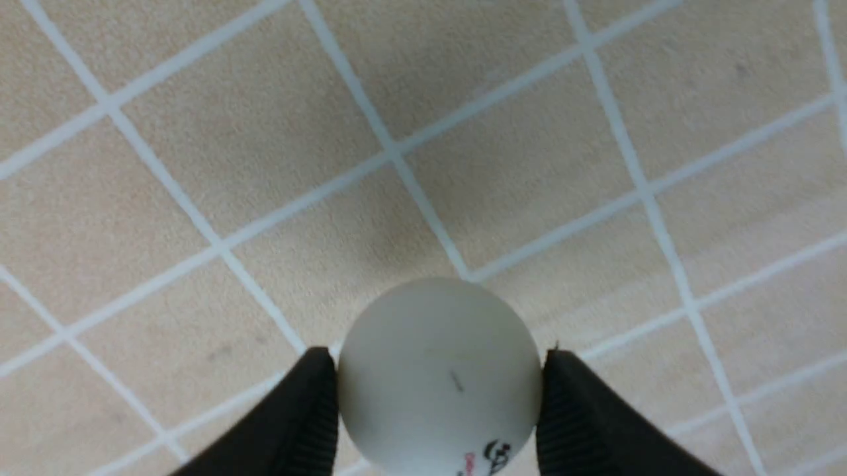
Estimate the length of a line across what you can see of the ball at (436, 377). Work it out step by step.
Real size ~ 3.6 cm
Edges: (338, 377), (541, 377)
Apparent size = 541 - 338 = 203 px
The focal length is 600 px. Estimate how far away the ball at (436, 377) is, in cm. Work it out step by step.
Depth = focal length * real size / apparent size = 600 * 3.6 / 203 = 10.6 cm
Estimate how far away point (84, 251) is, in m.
0.141
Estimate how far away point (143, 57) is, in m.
0.125
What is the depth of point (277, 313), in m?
0.152
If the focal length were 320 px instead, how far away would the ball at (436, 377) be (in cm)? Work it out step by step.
Depth = focal length * real size / apparent size = 320 * 3.6 / 203 = 5.7 cm
